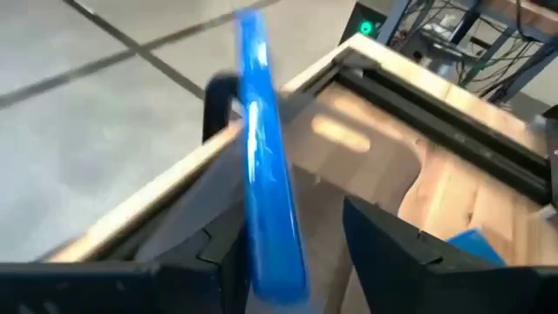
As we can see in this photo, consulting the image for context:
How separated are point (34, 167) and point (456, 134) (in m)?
1.395

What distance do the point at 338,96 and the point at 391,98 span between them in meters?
0.074

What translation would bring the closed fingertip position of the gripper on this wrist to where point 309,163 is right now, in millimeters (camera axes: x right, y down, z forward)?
(18, -16, 176)

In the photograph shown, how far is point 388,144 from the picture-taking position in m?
0.337

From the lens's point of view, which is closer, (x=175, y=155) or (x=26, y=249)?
(x=26, y=249)

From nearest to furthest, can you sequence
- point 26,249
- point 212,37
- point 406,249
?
point 406,249
point 26,249
point 212,37

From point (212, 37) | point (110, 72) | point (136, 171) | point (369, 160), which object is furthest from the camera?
point (212, 37)

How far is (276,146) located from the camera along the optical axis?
0.101 meters

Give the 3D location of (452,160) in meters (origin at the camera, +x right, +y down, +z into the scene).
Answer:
(0.217, 0.001, 0.356)

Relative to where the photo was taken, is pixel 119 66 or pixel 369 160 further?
pixel 119 66

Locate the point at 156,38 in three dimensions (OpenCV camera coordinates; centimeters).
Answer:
(-77.6, -75.4, 174.2)

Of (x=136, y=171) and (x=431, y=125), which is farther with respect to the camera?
(x=136, y=171)

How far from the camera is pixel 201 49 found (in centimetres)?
177.9

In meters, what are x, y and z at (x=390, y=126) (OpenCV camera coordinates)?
(0.143, -0.045, 0.371)

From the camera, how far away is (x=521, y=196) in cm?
34.2

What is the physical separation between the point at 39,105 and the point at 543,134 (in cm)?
172.2

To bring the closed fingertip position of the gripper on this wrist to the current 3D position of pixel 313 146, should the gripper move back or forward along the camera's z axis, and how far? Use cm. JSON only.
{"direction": "forward", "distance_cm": 19.1}

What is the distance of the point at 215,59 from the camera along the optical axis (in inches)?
68.92

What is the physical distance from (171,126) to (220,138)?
1.189m

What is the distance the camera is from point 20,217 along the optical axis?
3.179 feet

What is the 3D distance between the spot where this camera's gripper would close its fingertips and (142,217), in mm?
160

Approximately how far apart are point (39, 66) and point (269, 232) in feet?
6.087

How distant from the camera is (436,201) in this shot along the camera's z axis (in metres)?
0.307

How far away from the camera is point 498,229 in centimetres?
30.1

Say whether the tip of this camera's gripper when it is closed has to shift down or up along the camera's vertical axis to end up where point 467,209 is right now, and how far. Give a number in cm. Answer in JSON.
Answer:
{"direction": "down", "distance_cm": 3.6}

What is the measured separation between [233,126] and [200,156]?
0.169 feet

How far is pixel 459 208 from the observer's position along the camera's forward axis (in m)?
0.309
